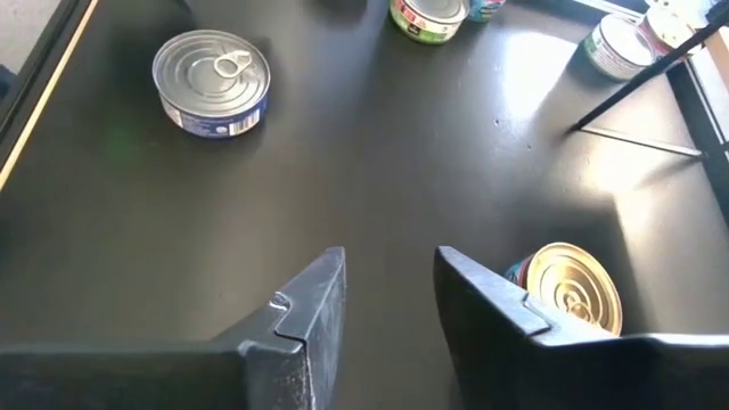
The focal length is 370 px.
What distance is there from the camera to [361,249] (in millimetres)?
304

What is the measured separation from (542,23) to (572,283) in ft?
1.28

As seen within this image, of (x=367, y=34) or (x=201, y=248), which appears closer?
(x=201, y=248)

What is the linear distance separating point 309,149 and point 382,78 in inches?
4.83

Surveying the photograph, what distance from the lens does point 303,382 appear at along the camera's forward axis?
2.13 inches

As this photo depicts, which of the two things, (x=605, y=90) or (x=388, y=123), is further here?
(x=605, y=90)

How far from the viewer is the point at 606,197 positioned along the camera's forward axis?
1.327ft

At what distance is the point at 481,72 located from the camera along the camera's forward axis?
17.02 inches

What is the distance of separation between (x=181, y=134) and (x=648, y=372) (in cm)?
32.7

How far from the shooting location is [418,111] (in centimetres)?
38.1

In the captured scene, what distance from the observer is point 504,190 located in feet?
1.21

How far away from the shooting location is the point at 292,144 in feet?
1.07

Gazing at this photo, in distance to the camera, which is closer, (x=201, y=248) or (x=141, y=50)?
(x=201, y=248)

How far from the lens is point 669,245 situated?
401mm

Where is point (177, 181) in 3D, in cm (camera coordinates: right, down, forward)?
(-14.4, -1.9, 28.5)

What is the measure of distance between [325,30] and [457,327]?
1.241 feet

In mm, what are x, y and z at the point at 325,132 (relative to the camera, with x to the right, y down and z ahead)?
(-35, -67, 340)
